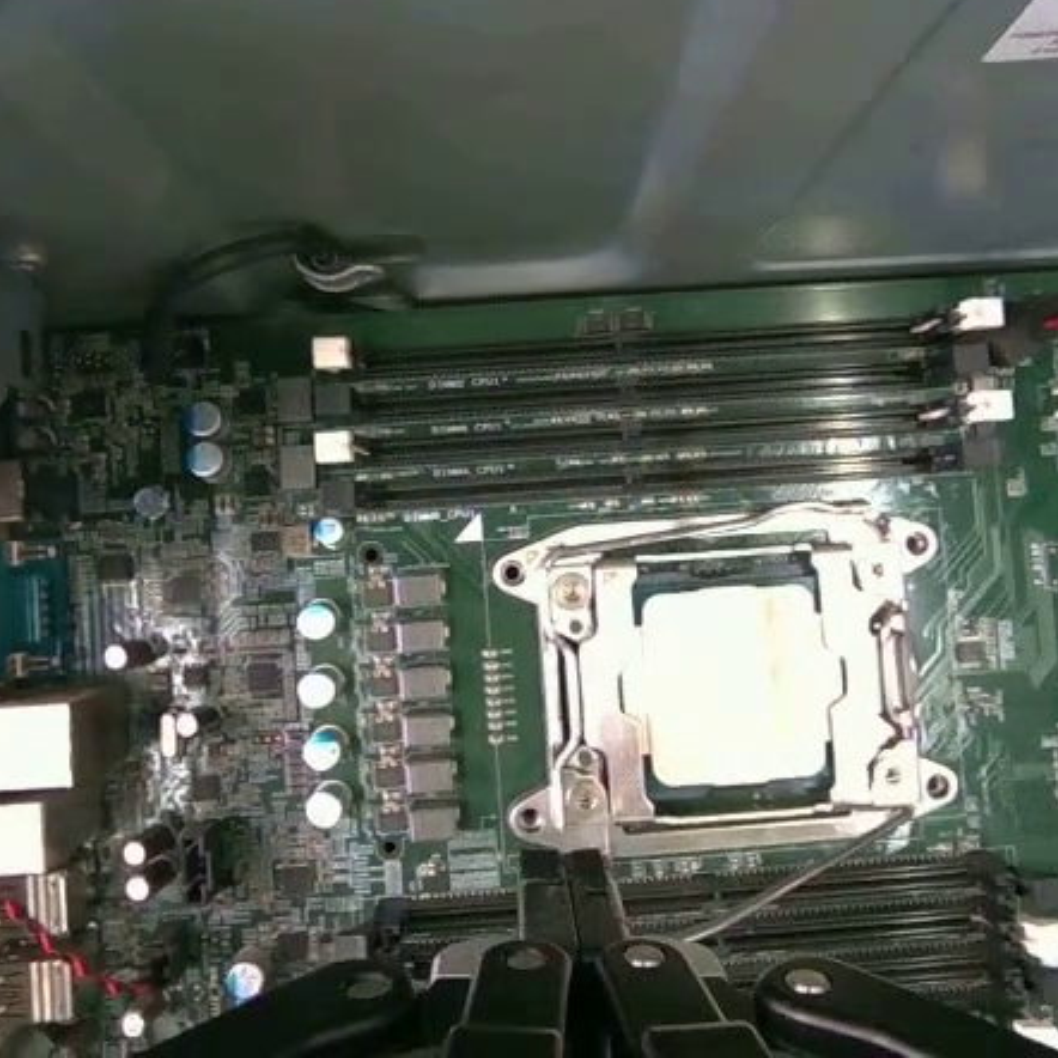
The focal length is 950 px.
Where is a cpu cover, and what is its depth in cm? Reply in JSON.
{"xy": [585, 697], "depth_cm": 21.1}
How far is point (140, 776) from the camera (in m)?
0.21
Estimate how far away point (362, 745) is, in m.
0.21
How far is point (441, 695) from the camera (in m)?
0.21
